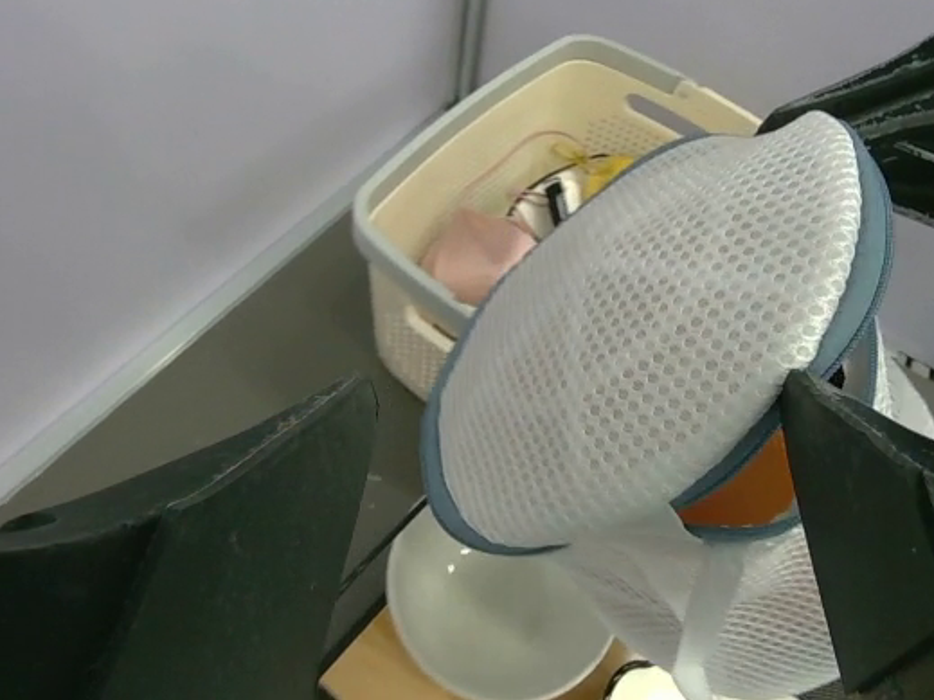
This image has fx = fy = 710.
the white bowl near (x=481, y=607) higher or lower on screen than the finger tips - lower
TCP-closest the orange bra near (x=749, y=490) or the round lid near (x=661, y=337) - the round lid
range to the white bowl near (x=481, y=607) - 36 cm
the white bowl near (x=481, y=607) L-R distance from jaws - left 5 cm
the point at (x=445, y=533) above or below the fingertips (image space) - below
